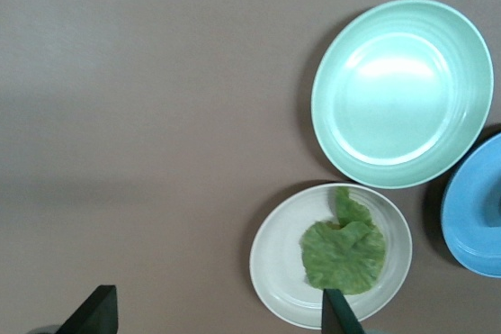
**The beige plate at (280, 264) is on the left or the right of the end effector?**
right

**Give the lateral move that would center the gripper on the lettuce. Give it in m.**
0.137 to the right

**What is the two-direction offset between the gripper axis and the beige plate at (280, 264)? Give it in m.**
0.058 to the right and 0.076 down

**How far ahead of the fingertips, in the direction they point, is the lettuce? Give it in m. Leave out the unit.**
0.262

